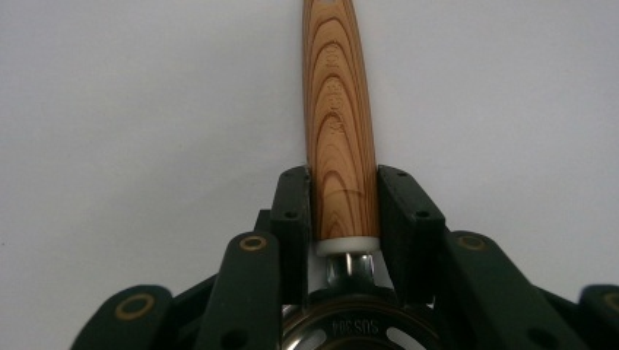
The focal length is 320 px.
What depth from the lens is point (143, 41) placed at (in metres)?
0.134

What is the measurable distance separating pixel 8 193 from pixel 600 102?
230 mm

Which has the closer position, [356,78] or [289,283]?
[289,283]

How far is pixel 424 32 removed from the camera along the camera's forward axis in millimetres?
134

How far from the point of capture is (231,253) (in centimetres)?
6.6

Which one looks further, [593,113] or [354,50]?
[593,113]

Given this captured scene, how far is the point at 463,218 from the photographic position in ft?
0.371

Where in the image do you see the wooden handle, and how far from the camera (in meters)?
(339,123), 0.093 meters

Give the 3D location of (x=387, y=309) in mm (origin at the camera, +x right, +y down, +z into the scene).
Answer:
(19, 33, 77)

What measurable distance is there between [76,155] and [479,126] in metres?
0.155

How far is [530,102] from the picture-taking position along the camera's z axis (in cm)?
12.5

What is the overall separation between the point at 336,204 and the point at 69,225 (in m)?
0.097

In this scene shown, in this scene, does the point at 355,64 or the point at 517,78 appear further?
the point at 517,78

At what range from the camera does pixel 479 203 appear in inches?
4.50

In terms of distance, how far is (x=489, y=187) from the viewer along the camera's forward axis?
116mm

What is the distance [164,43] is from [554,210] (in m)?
0.166

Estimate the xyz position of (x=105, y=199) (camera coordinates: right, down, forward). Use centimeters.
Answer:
(-7.5, 0.9, 11.5)

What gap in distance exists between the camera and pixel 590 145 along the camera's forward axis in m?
0.120
